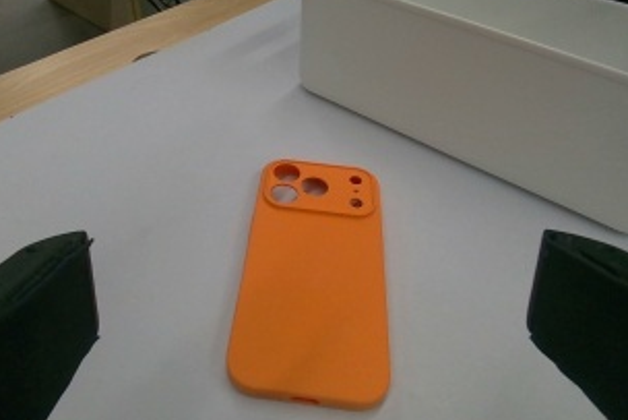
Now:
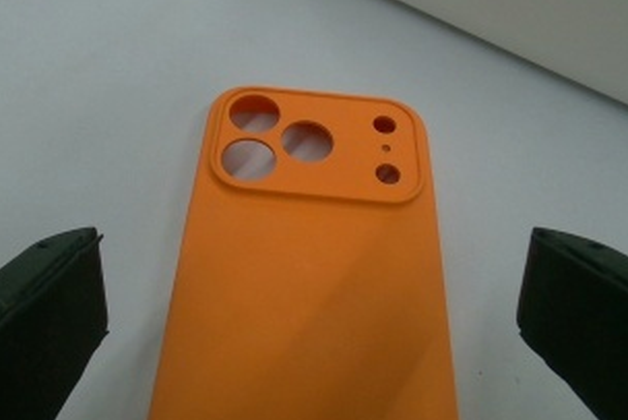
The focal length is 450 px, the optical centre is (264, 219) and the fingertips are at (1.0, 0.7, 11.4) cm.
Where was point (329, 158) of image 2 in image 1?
[326, 194]
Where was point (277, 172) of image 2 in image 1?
[299, 200]
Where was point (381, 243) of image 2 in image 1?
[352, 235]
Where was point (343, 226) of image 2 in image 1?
[333, 226]
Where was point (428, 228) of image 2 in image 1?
[377, 229]
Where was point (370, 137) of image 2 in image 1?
[348, 185]
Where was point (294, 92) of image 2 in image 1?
[308, 163]
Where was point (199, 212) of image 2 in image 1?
[258, 218]
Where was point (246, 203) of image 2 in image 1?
[283, 214]
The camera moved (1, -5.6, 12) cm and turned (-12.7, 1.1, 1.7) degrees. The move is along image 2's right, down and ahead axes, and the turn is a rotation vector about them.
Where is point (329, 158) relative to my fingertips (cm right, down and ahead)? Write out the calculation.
Same point in image 1: (326, 194)
Lens distortion: small
With the camera's turn undone = (326, 194) rotated by (12.7, -1.1, -1.7) degrees = (317, 89)
Parallax in y = 89 − 158 = -69 px
Pixels from centre = 89 − 219 = -130 px
Depth = (focal length × move down − pixels from centre × move ahead) ÷ parallax = (450 × (-5.6) − (-130) × 12) ÷ (-69) = (-2520 − (-1560)) ÷ (-69) = -960 ÷ (-69) = 13.9 cm
Right of the camera = (x − centre x) × depth ÷ focal length = (329 − 264) × 13.9 ÷ 450 = 2.0 cm
Down from the camera = (y − centre y) × depth ÷ focal length = (158 − 219) × 13.9 ÷ 450 = -1.9 cm
From the fingertips = (right, down, depth) − fingertips = (2.0, -1.9, 13.9) − (1.0, 0.7, 11.4) = (1.0, -2.6, 2.5) cm
Between the fingers? no
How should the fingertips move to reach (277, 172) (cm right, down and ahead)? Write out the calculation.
Same point in image 1: (299, 200)
Lens distortion: small
With the camera's turn undone = (299, 200) rotated by (12.7, -1.1, -1.7) degrees = (289, 97)
Parallax in y = 97 − 172 = -75 px
Pixels from centre = 97 − 219 = -122 px
Depth = (focal length × move down − pixels from centre × move ahead) ÷ parallax = (450 × (-5.6) − (-122) × 12) ÷ (-75) = (-2520 − (-1464)) ÷ (-75) = -1056 ÷ (-75) = 14.1 cm
Right of the camera = (x − centre x) × depth ÷ focal length = (277 − 264) × 14.1 ÷ 450 = 0.4 cm
Down from the camera = (y − centre y) × depth ÷ focal length = (172 − 219) × 14.1 ÷ 450 = -1.5 cm
From the fingertips = (right, down, depth) − fingertips = (0.4, -1.5, 14.1) − (1.0, 0.7, 11.4) = (-0.6, -2.2, 2.7) cm
Between the fingers? no
